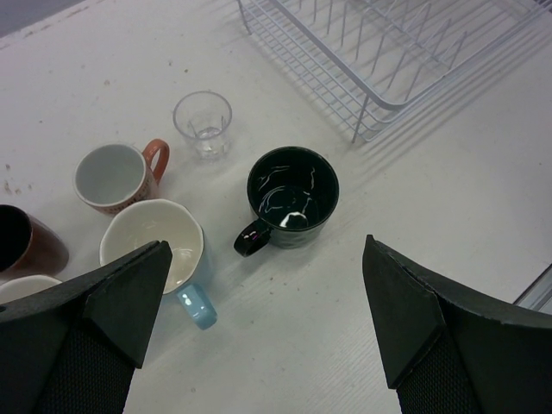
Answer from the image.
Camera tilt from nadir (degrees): 20
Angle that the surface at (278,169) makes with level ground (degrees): 84
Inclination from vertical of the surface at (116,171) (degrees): 53
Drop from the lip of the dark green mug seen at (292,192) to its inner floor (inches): 3.2
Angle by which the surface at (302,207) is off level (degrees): 11
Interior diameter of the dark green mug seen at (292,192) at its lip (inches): 3.2
